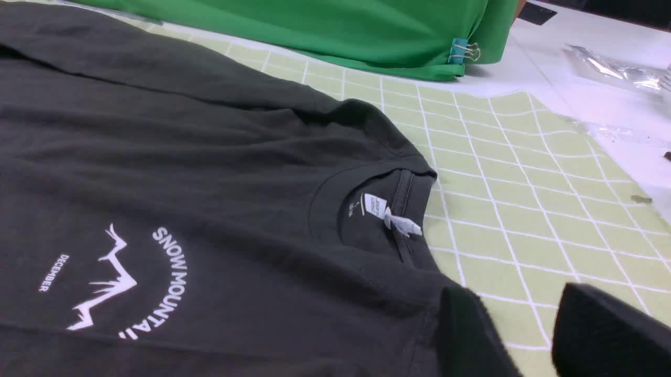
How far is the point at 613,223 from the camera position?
0.438 meters

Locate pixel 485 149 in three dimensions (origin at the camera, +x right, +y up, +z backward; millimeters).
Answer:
(148, 51, -504)

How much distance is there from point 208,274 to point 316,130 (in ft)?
0.697

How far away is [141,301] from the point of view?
0.887 feet

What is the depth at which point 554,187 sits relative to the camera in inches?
18.47

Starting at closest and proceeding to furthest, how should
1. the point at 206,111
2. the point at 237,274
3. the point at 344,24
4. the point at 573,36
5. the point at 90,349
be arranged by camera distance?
the point at 90,349 < the point at 237,274 < the point at 206,111 < the point at 344,24 < the point at 573,36

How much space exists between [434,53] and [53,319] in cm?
56.2

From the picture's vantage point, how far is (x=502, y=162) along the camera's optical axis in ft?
1.604

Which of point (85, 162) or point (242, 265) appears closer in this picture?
point (242, 265)

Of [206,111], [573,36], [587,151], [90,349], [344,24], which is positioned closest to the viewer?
[90,349]

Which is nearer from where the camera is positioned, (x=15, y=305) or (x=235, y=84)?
(x=15, y=305)

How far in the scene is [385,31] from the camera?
0.643 metres

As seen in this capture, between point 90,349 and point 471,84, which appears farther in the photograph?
point 471,84

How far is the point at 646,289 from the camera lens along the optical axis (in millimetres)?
372

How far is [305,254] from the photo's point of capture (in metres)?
0.315

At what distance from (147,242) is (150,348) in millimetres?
79

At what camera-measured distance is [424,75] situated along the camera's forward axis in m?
0.647

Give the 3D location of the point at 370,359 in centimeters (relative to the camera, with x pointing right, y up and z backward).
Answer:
(1.4, -9.2, -27.0)

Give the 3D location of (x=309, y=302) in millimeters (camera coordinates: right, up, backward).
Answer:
(-22, -65, -293)

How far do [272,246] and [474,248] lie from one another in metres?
0.156

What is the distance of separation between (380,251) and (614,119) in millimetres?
489

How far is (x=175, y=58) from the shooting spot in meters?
0.481
